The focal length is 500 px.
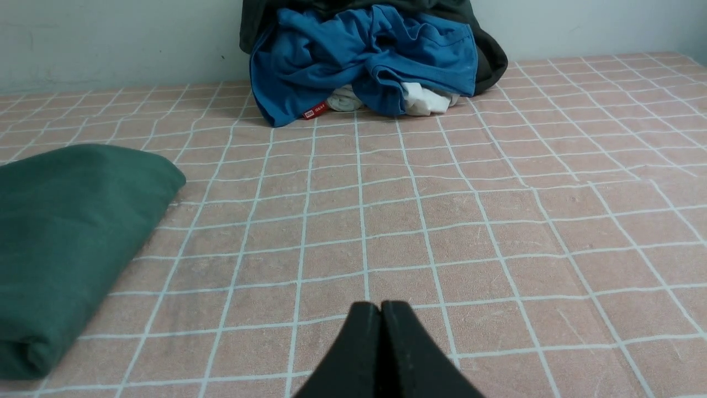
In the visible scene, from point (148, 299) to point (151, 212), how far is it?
8.2cm

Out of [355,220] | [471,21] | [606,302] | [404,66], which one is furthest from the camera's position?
[471,21]

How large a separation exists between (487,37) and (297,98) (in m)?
0.249

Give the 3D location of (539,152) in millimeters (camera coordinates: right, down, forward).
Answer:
(175, -56, 501)

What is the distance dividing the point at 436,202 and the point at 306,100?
240 mm

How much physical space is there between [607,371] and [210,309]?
24.7cm

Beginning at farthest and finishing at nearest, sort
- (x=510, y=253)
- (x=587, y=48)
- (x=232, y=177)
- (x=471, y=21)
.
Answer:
(x=587, y=48) → (x=471, y=21) → (x=232, y=177) → (x=510, y=253)

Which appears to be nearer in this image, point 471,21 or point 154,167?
point 154,167

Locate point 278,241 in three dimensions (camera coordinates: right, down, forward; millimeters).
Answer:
(-68, 26, 400)

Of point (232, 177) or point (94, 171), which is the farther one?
point (232, 177)

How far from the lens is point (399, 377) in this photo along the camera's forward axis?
8.2 cm

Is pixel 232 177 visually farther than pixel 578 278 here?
Yes

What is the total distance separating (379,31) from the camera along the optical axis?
0.568 meters

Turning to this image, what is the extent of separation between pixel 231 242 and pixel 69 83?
1.715ft

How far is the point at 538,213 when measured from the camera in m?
0.411

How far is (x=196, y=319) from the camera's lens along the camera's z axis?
332 millimetres

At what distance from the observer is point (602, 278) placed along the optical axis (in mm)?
342

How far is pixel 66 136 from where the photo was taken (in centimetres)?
59.9

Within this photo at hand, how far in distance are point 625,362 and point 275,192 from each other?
12.16 inches

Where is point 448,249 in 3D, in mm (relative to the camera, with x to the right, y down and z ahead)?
(63, 31, 376)

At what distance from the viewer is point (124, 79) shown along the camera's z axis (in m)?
0.745

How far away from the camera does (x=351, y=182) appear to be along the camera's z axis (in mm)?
470

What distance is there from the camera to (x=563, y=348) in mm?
296
